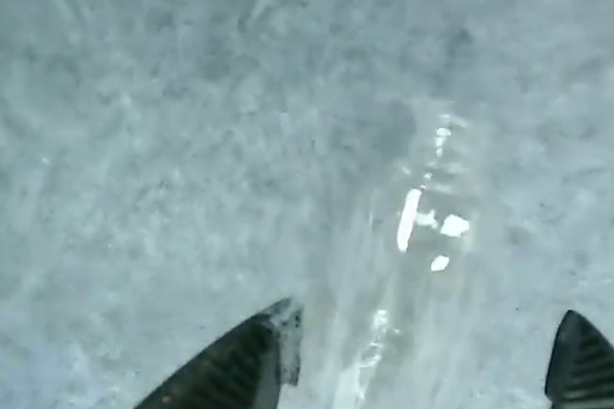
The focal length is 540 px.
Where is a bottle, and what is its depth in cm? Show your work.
Location: (403, 318)
Edge pixels: (340, 275), (473, 298)
Apparent size = √((473 − 340)² + (298 − 275)²) = 135 px
True size ≈ 4.6 cm
Depth = focal length × true size / apparent size = 540 × 4.6 / 135 = 18.4 cm
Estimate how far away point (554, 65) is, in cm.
14.7
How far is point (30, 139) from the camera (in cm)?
17.2
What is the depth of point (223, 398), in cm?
9.0
